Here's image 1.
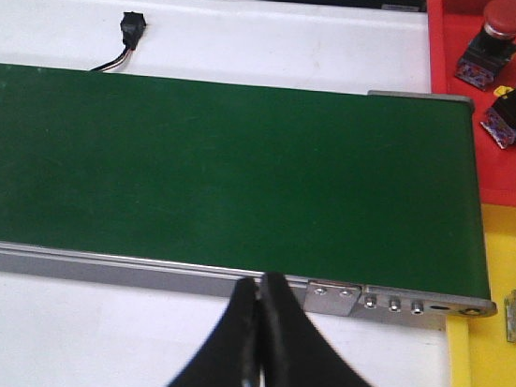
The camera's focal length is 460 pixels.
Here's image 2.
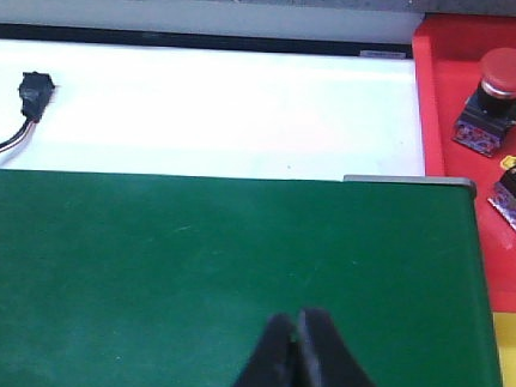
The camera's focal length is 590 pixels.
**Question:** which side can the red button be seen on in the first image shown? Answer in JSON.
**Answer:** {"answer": "right"}

